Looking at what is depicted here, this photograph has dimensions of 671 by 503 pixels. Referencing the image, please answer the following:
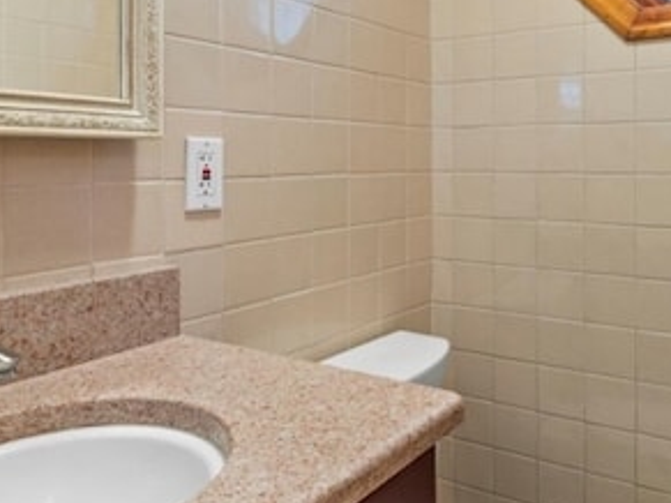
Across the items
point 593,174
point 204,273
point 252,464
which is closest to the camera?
point 252,464

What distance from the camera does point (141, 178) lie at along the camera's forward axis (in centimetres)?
106

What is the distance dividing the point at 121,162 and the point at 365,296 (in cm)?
69

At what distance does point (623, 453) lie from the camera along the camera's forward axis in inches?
59.2

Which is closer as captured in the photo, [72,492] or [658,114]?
[72,492]

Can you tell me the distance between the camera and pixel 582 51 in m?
1.42

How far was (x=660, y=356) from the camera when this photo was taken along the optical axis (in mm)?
1417

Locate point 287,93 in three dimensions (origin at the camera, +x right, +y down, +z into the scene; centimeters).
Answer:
(-9, -32, 128)

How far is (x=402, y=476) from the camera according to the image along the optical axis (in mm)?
748

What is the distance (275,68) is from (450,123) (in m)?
0.60

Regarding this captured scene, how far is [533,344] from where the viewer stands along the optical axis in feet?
5.28

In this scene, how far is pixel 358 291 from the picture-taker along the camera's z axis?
1528mm

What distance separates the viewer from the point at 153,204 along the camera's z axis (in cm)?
108

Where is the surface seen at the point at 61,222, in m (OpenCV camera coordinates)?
(-0.38, -0.05, 0.97)

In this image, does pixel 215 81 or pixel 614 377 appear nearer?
pixel 215 81

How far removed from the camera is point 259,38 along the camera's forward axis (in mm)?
1212

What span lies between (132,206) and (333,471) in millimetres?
589

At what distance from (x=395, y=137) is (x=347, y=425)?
3.23ft

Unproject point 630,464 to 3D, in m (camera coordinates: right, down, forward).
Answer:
(0.68, 0.48, 1.50)

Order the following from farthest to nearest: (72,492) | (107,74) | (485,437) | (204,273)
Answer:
1. (485,437)
2. (204,273)
3. (107,74)
4. (72,492)

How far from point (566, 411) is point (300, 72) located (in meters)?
1.01

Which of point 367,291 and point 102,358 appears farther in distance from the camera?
point 367,291

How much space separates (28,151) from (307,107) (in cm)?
56
